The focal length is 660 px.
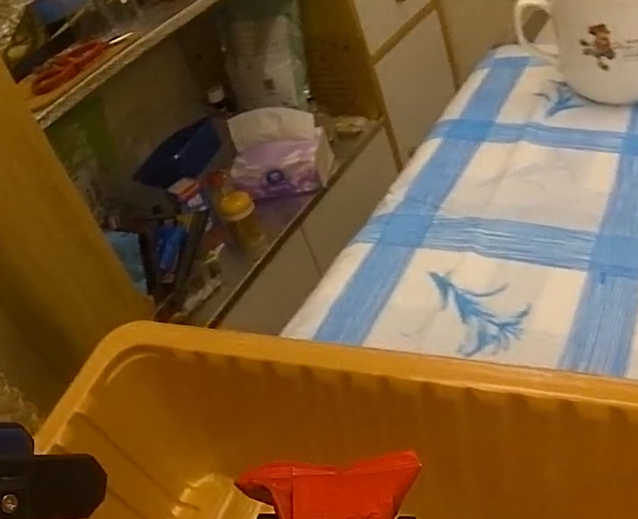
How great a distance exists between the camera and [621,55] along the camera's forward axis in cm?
39.0

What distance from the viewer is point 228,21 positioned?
1.134 metres

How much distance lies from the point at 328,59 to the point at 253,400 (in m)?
0.958

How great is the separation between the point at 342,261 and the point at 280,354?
0.148 metres

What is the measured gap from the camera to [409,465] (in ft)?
0.466

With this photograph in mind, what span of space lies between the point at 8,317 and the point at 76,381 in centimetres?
86.5

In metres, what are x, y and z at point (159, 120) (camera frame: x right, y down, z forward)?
(-0.291, -0.263, 1.204)

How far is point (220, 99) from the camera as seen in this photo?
121.2 centimetres

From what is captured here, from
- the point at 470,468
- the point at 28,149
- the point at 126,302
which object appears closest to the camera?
the point at 470,468

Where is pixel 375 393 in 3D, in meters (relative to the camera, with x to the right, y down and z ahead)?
(0.019, 0.044, 0.217)

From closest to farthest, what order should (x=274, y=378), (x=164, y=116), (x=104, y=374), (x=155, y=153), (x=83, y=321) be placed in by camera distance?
(x=274, y=378) → (x=104, y=374) → (x=83, y=321) → (x=155, y=153) → (x=164, y=116)

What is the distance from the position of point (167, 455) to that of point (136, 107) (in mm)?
1016

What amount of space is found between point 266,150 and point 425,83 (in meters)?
0.428

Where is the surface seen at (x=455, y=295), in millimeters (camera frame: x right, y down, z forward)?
(67, 17, 328)

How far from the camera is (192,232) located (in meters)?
0.847

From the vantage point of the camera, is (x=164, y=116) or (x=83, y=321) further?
(x=164, y=116)

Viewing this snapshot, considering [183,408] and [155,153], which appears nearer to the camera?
[183,408]

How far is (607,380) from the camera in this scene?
183 millimetres

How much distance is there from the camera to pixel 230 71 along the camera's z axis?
117.6cm

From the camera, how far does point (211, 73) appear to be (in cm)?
124.1

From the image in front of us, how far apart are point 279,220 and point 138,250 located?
0.775 feet

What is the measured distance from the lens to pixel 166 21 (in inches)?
29.14

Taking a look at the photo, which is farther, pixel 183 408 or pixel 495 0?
pixel 495 0
